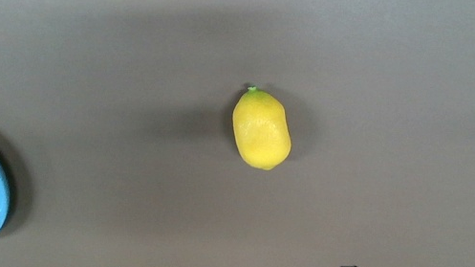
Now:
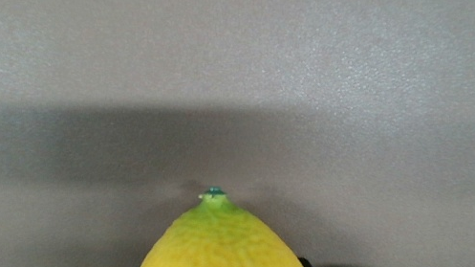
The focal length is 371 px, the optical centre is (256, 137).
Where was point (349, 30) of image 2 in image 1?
[301, 24]
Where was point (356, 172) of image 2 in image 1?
[305, 74]
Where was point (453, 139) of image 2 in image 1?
[340, 61]
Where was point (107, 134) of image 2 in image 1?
[219, 64]
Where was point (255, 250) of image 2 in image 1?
[269, 99]
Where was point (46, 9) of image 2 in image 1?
[195, 22]
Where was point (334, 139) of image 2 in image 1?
[297, 63]
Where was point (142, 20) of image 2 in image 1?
[228, 24]
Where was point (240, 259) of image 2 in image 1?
[265, 101]
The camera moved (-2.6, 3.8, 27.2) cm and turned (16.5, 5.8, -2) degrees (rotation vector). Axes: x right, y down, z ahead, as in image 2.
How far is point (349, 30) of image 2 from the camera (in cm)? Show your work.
Same point in image 1: (301, 24)
Lens distortion: small
Without the rotation = (301, 24) rotated by (-16.5, -5.8, 2) degrees = (264, 136)
Parallax in y = 136 - 30 = 106 px
Pixels from centre = 136 - 137 = -1 px
Depth = (focal length * move down - pixels from centre * move ahead) / parallax = (371 * 3.8 - (-1) * 27.2) / 106 = (1409.8 - (-27.2)) / 106 = 1437 / 106 = 13.6 cm
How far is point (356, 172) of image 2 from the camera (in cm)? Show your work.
Same point in image 1: (305, 74)
Lens distortion: small
Without the rotation = (305, 74) rotated by (-16.5, -5.8, 2) degrees = (267, 183)
Parallax in x = 267 - 356 = -89 px
Pixels from centre = 267 - 256 = 11 px
Depth = (focal length * move right - pixels from centre * move ahead) / parallax = (371 * (-2.6) - 11 * 27.2) / (-89) = (-964.6 - 299.2) / (-89) = -1263.8 / (-89) = 14.2 cm
